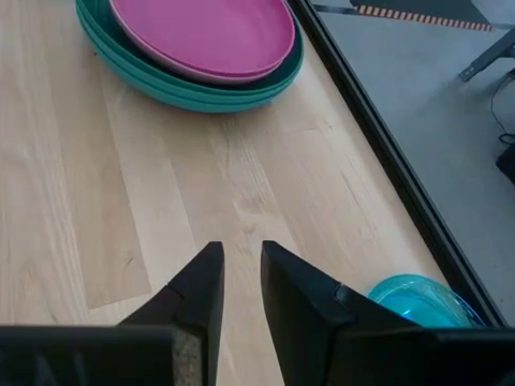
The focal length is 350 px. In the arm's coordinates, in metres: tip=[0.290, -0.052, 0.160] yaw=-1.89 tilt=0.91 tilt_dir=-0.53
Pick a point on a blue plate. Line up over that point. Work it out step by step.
Blue plate: pixel (409, 294)
Where the gripper would land: (157, 335)
Error right in the picture ≈ 0.240 m
Error up in the picture ≈ 0.046 m
Picture right, in the arm's axes = (cos(yaw), sin(yaw)) = (cos(-1.89), sin(-1.89)) = (-0.314, -0.949)
Picture up, in the arm's axes = (-sin(yaw), cos(yaw)) = (0.949, -0.314)
Move = error right · picture right + error up · picture up = 0.240 · (-0.314, -0.949) + 0.046 · (0.949, -0.314) = (-0.032, -0.242) m
New position = tip + move = (0.290, -0.052) + (-0.032, -0.242) = (0.258, -0.294) m
Length of the move = √((-0.032)² + (-0.242)²) = 0.244 m
Lined up before the move (within 0.02 m)? 0.244 ≥ 0.02, so no
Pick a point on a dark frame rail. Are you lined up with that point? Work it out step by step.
Dark frame rail: pixel (449, 256)
Where the gripper would land: (157, 335)
Error right in the picture ≈ 0.296 m
Error up in the picture ≈ 0.086 m
Picture right, in the arm's axes = (cos(yaw), sin(yaw)) = (cos(-1.89), sin(-1.89)) = (-0.314, -0.949)
Picture up, in the arm's axes = (-sin(yaw), cos(yaw)) = (0.949, -0.314)
Move = error right · picture right + error up · picture up = 0.296 · (-0.314, -0.949) + 0.086 · (0.949, -0.314) = (-0.011, -0.308) m
New position = tip + move = (0.290, -0.052) + (-0.011, -0.308) = (0.279, -0.360) m
Length of the move = √((-0.011)² + (-0.308)²) = 0.308 m
Lined up (within 0.02 m)? 0.308 ≥ 0.02, so no
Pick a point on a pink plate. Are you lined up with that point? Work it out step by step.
Pink plate: pixel (224, 36)
Where the gripper would land: (157, 335)
Error right in the picture ≈ 0.044 m
Error up in the picture ≈ 0.305 m
Picture right, in the arm's axes = (cos(yaw), sin(yaw)) = (cos(-1.89), sin(-1.89)) = (-0.314, -0.949)
Picture up, in the arm's axes = (-sin(yaw), cos(yaw)) = (0.949, -0.314)
Move = error right · picture right + error up · picture up = 0.044 · (-0.314, -0.949) + 0.305 · (0.949, -0.314) = (0.276, -0.138) m
New position = tip + move = (0.290, -0.052) + (0.276, -0.138) = (0.566, -0.190) m
Length of the move = √(0.276² + (-0.138)²) = 0.309 m
Lined up (within 0.02 m)? 0.309 ≥ 0.02, so no
